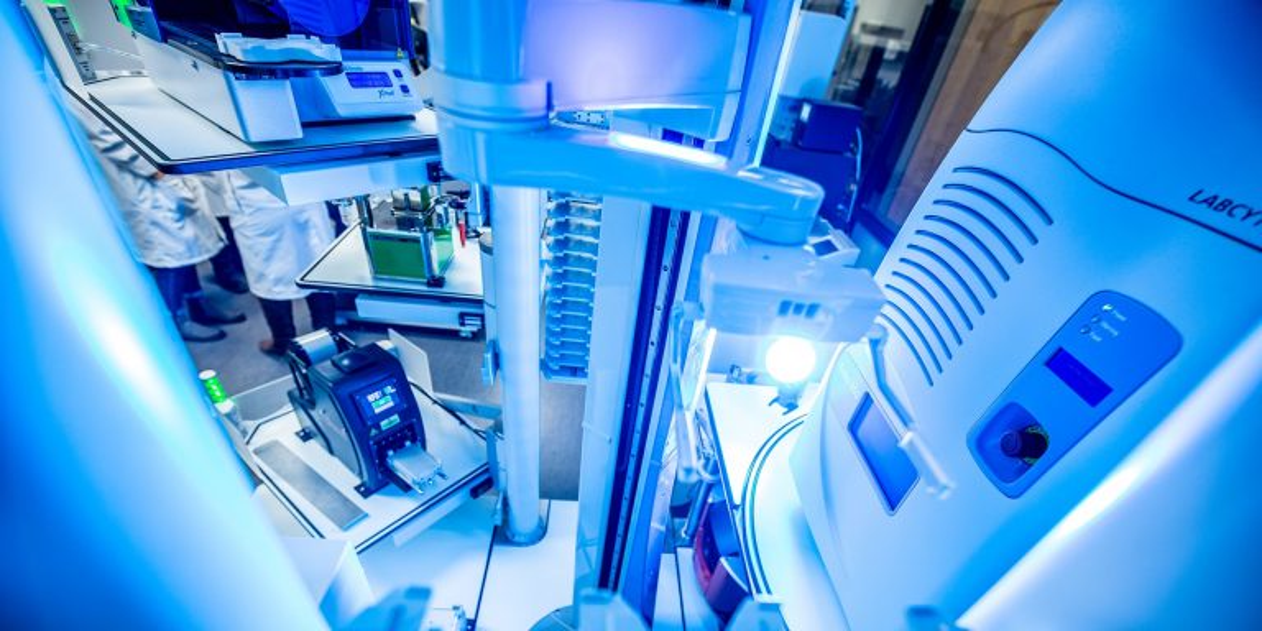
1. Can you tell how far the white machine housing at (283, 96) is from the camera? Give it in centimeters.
Its depth is about 75.3 cm.
